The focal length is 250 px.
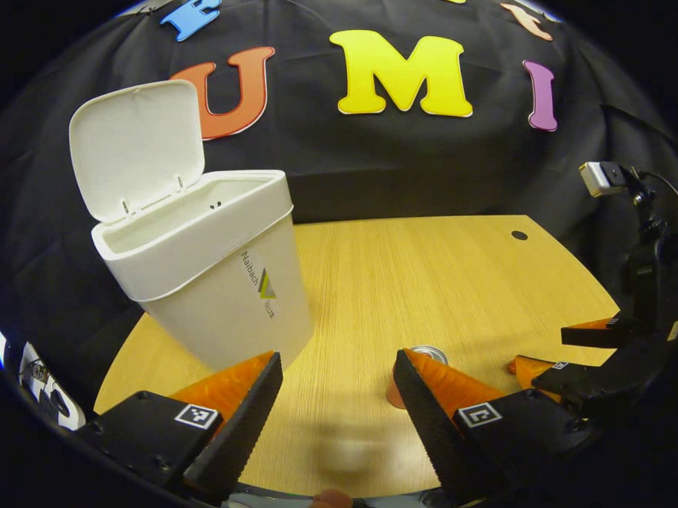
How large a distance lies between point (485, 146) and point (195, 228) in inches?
26.99

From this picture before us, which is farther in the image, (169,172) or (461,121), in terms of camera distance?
(461,121)

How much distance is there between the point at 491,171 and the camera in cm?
56.3

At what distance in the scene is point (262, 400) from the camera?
0.098m

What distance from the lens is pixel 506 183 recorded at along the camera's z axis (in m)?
0.582

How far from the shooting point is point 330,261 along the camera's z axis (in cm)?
55.3

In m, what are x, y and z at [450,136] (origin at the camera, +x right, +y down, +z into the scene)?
(0.280, -0.338, 0.511)

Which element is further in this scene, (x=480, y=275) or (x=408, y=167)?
(x=408, y=167)

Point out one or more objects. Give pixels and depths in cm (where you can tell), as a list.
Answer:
- desk [452,280]: 46.0 cm
- pop can [395,393]
- garbage bin [214,280]: 19.0 cm

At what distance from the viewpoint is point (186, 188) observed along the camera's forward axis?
0.969ft

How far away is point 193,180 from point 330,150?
34.9 centimetres

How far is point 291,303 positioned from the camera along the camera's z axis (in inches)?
11.97

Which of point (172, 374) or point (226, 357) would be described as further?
point (172, 374)

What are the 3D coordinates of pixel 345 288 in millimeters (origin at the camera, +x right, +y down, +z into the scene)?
(13, 76, 474)

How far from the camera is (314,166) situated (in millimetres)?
570

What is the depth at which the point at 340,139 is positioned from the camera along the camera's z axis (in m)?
0.530

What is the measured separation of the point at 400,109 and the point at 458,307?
20.17 inches

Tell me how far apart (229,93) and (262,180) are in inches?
17.98
